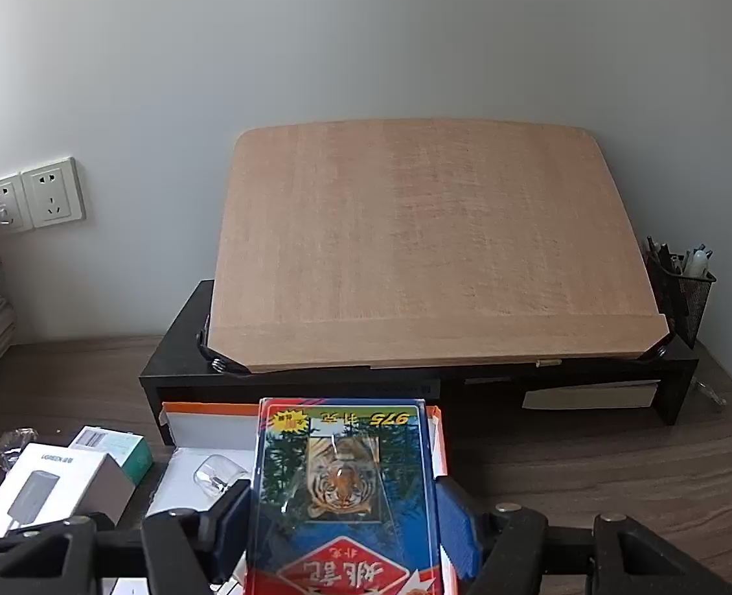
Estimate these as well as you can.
Estimate depth: the spot at pixel [18, 111].
(1) 96.8cm
(2) 204.5cm
(3) 45.8cm
3
Could you work out the distance between the spot at pixel [265, 293] and the spot at pixel [18, 111]?
(1) 76.9cm
(2) 43.1cm
2
How far off is the spot at pixel [245, 233] from the spot at pixel [196, 93]?
(1) 90.1cm
(2) 19.0cm
(3) 196.4cm
(4) 41.4cm
2
